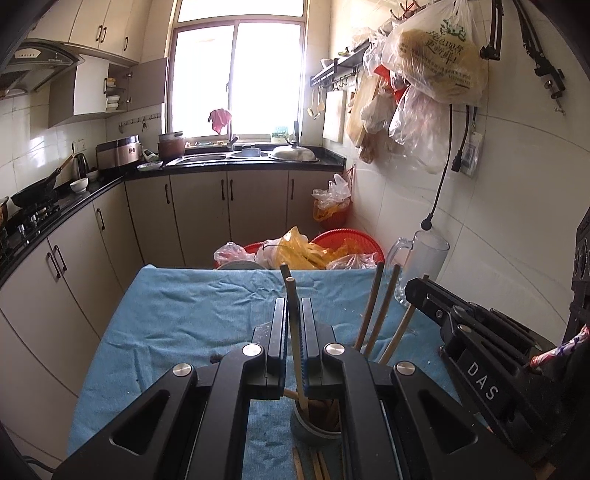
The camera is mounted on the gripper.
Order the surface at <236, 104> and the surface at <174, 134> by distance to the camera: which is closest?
The surface at <174, 134>

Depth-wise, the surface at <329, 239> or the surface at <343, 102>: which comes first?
The surface at <329, 239>

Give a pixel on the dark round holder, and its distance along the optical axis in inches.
<316, 430>, 6.4in

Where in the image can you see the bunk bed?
Can't see any bunk bed

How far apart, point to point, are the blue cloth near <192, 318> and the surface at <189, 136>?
72.5in

